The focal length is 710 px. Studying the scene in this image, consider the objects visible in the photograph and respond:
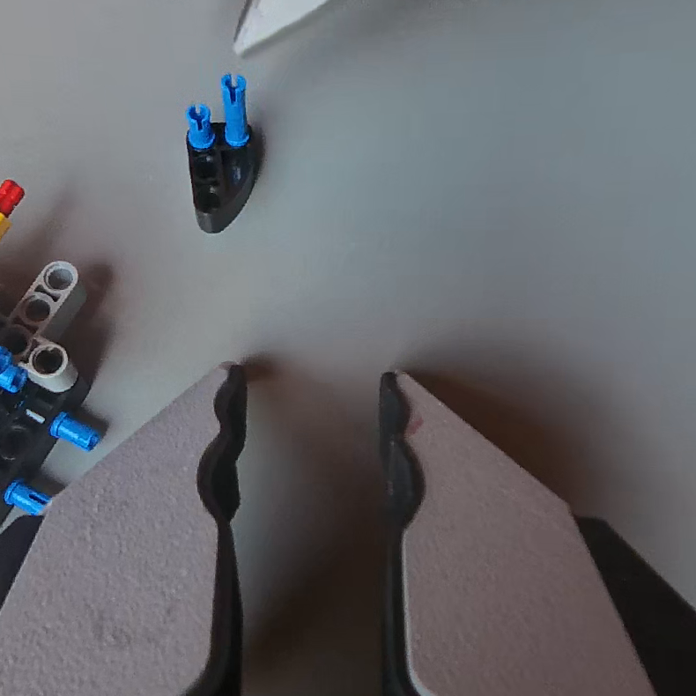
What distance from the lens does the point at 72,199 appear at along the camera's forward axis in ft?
0.548

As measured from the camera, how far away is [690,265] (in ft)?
0.576

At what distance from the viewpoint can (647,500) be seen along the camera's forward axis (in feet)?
0.502

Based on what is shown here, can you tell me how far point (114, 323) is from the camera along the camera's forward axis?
157 millimetres

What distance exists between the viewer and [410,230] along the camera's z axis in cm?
17.2

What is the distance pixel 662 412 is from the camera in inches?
6.34

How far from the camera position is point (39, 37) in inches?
7.19

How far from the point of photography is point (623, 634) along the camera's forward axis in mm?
75

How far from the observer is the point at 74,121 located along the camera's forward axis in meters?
0.175
